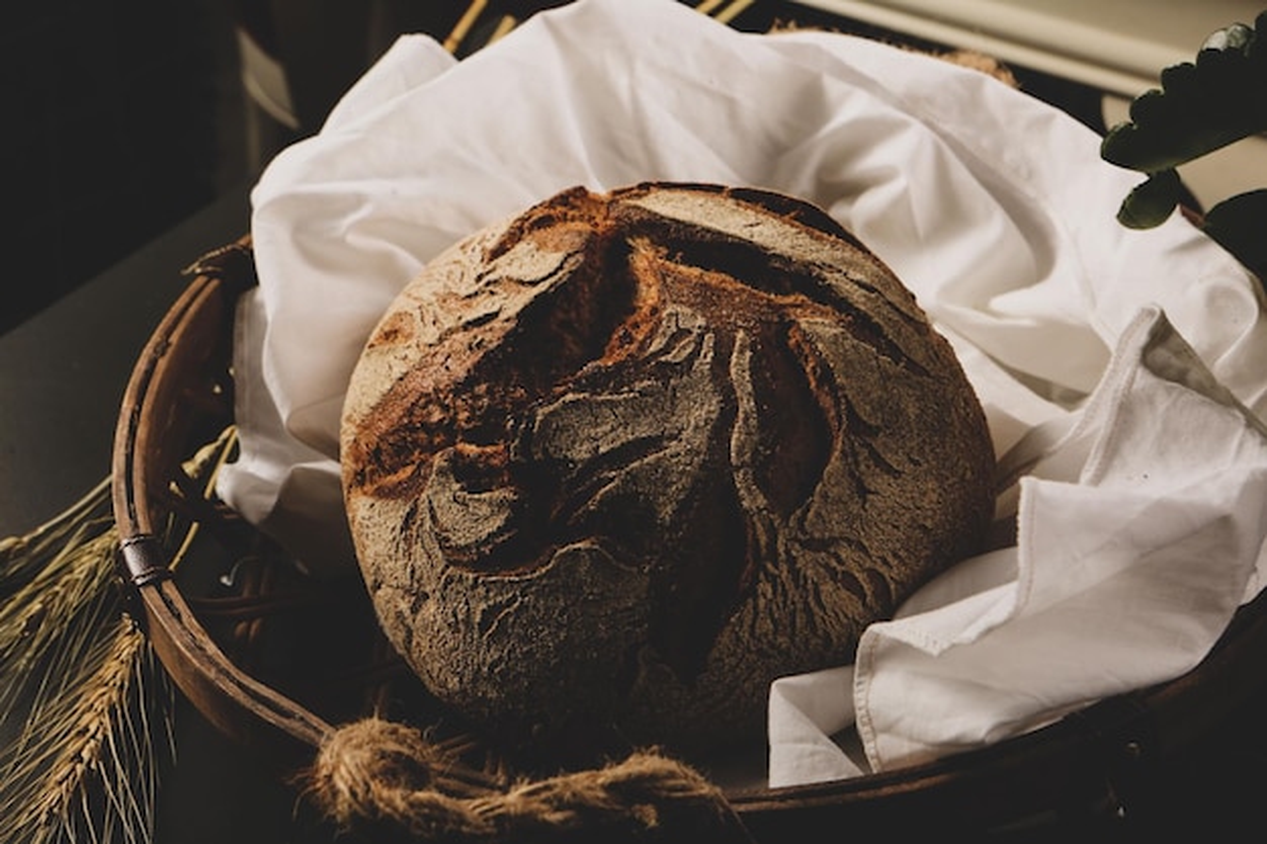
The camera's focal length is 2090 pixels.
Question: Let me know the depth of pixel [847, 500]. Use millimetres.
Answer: 736

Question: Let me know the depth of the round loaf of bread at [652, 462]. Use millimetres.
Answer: 726

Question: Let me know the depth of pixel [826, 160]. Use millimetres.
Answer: 936

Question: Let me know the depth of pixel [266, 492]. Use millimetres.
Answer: 863

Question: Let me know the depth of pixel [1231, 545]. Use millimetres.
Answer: 692

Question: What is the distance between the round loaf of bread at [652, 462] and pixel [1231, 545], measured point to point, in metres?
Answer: 0.196

